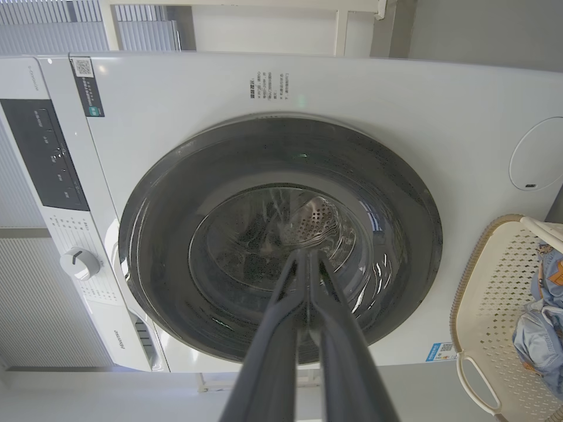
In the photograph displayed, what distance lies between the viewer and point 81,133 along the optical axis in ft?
1.145

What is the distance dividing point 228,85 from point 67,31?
1.114m

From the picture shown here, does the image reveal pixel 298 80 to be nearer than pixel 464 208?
Yes

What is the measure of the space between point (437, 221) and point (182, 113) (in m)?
0.346

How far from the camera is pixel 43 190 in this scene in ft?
1.285

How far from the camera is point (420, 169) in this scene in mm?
381

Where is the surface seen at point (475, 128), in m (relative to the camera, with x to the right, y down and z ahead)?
(0.251, -0.107, 0.355)

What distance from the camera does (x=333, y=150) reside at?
0.317m

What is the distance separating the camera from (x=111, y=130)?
34.6cm

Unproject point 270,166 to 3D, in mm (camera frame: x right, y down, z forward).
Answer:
(-12, -51, 334)

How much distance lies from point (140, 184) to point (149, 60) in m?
0.135

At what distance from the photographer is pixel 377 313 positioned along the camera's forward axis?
47.9 cm

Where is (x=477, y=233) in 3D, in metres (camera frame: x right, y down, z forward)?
(0.310, 0.036, 0.438)

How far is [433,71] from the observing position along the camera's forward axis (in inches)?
12.65

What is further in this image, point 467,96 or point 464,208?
point 464,208

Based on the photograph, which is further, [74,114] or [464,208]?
[464,208]

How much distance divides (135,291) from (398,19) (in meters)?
1.017

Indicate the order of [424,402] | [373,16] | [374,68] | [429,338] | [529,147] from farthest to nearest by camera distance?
[373,16] > [424,402] > [429,338] > [529,147] > [374,68]

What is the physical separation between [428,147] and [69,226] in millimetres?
502

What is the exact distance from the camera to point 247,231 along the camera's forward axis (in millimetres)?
479

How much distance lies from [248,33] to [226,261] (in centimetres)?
87.8

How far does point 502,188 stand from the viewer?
0.399 metres

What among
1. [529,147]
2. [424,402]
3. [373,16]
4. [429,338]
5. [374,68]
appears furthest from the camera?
[373,16]
